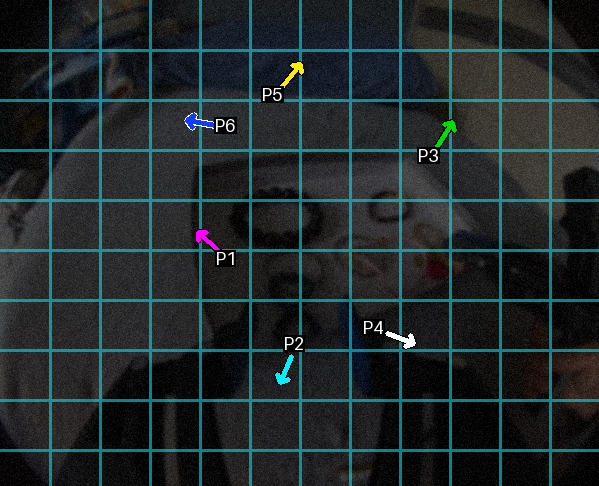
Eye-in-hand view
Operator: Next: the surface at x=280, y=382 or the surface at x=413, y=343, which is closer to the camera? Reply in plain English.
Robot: The surface at x=280, y=382, I think.
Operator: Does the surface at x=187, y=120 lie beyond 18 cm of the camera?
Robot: Yes
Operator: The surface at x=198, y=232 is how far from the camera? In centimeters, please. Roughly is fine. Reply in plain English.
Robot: 17 cm.
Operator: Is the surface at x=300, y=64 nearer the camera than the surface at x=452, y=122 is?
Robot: Yes
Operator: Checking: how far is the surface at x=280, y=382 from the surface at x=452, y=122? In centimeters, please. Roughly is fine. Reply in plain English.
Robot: Roughly 178 cm.
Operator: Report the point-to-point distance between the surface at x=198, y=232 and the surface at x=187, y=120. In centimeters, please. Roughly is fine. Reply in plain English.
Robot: 37 cm
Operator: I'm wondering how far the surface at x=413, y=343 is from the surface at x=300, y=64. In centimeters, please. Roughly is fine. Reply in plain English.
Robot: I get 91 cm.
